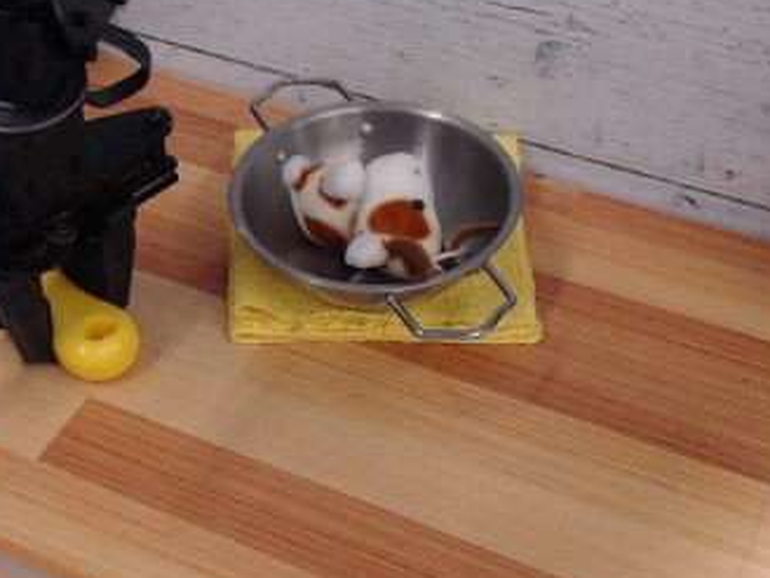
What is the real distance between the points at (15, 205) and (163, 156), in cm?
6.6
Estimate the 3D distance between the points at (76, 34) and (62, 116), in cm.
2.6
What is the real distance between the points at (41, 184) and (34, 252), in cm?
3.4
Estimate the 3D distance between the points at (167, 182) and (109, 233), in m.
0.034
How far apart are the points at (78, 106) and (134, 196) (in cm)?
7.0
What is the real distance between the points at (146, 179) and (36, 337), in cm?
6.3
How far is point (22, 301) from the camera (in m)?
0.449
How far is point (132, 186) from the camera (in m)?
0.469
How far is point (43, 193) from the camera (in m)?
0.430
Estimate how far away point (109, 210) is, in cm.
45.8
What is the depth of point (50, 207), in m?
0.436
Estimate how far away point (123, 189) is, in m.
0.463
